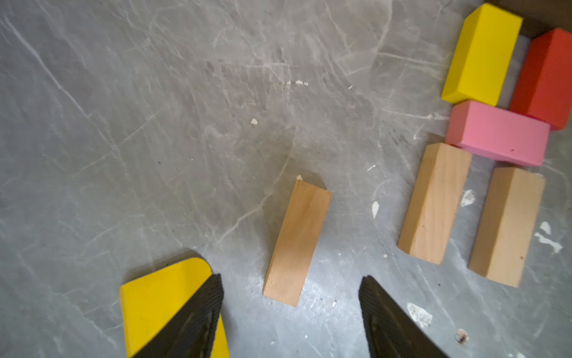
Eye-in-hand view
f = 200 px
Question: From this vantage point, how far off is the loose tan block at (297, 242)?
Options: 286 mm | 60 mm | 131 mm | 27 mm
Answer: 131 mm

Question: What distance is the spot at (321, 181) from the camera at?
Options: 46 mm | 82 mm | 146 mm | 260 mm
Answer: 146 mm

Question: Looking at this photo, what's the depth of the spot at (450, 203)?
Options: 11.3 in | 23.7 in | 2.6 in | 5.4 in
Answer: 5.4 in

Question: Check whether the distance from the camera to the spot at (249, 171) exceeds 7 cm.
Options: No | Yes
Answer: Yes

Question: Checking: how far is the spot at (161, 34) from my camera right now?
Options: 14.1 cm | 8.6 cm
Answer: 14.1 cm

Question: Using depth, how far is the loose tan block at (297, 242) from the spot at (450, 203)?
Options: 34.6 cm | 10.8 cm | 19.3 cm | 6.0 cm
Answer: 10.8 cm

